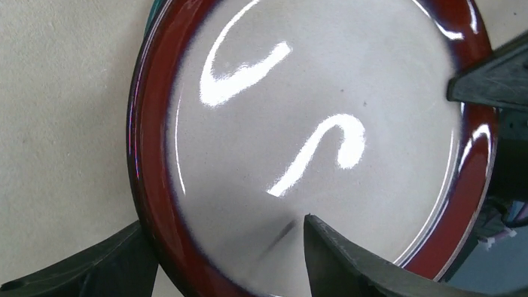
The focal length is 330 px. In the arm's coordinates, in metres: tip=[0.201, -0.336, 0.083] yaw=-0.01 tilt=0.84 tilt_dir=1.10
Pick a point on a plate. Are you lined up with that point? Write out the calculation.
Plate: pixel (294, 120)
Spot straight below the gripper: (232, 219)
Gap right in the image ≈ 0.031 m
Gap up in the image ≈ 0.044 m
Image right, in the arm's axes = (cos(yaw), sin(yaw)) = (cos(-0.01), sin(-0.01)) = (1.000, -0.010)
Image up, in the arm's axes = (-sin(yaw), cos(yaw)) = (0.010, 1.000)
Move = gap right · image right + gap up · image up = 0.031 · (1.000, -0.010) + 0.044 · (0.010, 1.000) = (0.031, 0.044) m
New position = tip + move = (0.201, -0.336) + (0.031, 0.044) = (0.232, -0.292) m
Length of the move = √(0.031² + 0.044²) = 0.054 m
Lined up (within 0.02 m)? 0.054 ≥ 0.02, so no
